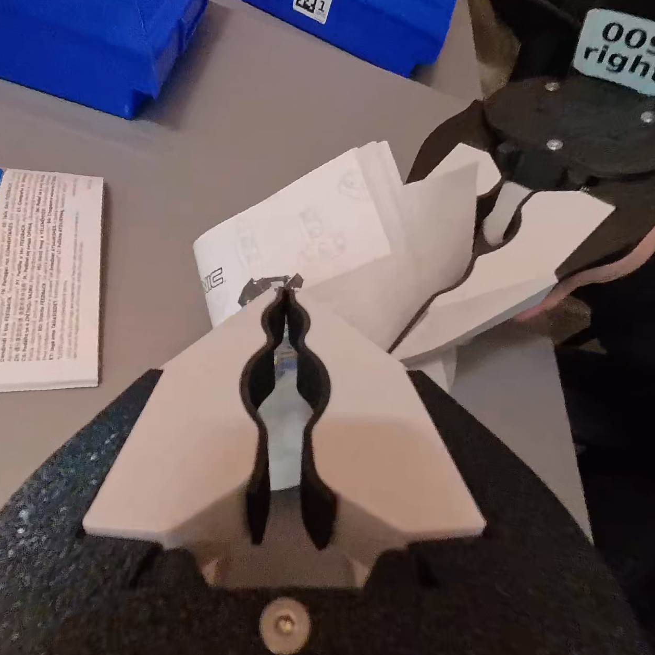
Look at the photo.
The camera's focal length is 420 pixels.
What's the camera's distance to the spot at (502, 104)? In centimeters, please.
Answer: 19.4
Depth reading at the instruction booklet @ (297, 226)? In centimeters, please.
Answer: 13.9
From the camera, how far is the grey counter @ (221, 97)? In centimeters, please.
Answer: 33.1
farther from camera: the spot at (449, 39) or the spot at (236, 239)?
Answer: spot at (449, 39)
nearer the camera? the spot at (29, 335) or the spot at (175, 180)
Answer: spot at (29, 335)
